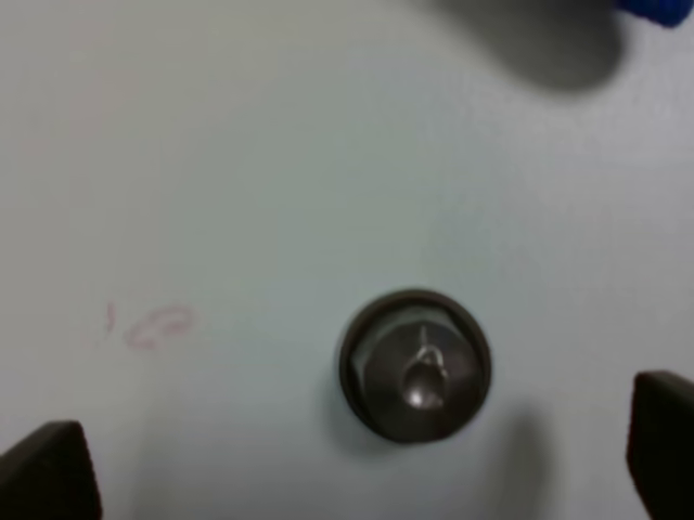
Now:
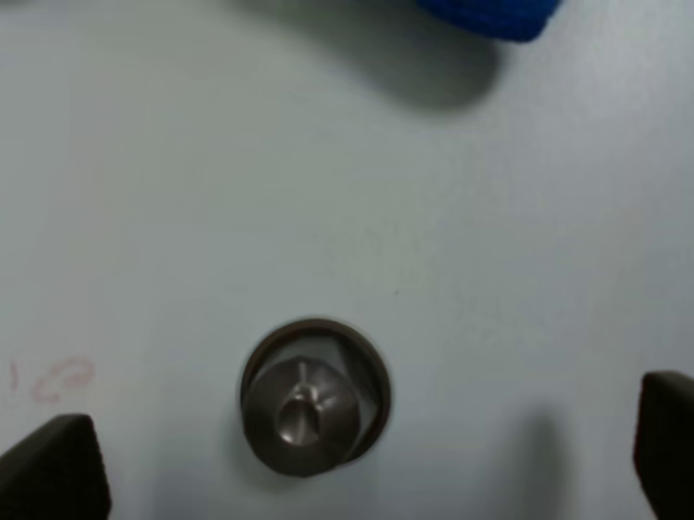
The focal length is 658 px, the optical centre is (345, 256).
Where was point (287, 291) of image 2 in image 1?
[394, 260]
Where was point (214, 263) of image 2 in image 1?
[321, 225]
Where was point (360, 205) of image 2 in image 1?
[475, 180]
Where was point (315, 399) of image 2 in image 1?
[440, 364]
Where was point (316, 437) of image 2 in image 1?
[440, 402]
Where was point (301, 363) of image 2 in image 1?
[423, 328]
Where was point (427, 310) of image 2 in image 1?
[535, 291]
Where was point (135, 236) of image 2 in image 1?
[243, 191]
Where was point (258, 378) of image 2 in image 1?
[380, 338]
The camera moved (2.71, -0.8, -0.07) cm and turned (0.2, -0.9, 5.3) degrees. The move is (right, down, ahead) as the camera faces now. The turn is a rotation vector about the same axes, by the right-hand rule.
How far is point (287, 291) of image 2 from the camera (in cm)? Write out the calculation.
Match in image 1: (394, 260)
Lens distortion: small
Corrected for the turn = (394, 260) rotated by (-0.2, 0.9, -5.3) degrees = (405, 257)
Disparity in x = 405 - 287 = 118 px
Pixels from centre = 405 - 345 = 60 px
Depth = (focal length * move right - pixels from centre * move ahead) / disparity = (658 * 2.71 - 60 * (-0.07)) / 118 = (1783.18 - (-4.2)) / 118 = 1787.38 / 118 = 15.1 cm
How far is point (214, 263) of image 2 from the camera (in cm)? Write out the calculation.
Match in image 1: (321, 225)
Lens distortion: small
Corrected for the turn = (321, 225) rotated by (-0.2, 0.9, -5.3) degrees = (329, 229)
Disparity in x = 329 - 214 = 115 px
Pixels from centre = 329 - 345 = -16 px
Depth = (focal length * move right - pixels from centre * move ahead) / disparity = (658 * 2.71 - (-16) * (-0.07)) / 115 = (1783.18 - 1.12) / 115 = 1782.06 / 115 = 15.5 cm
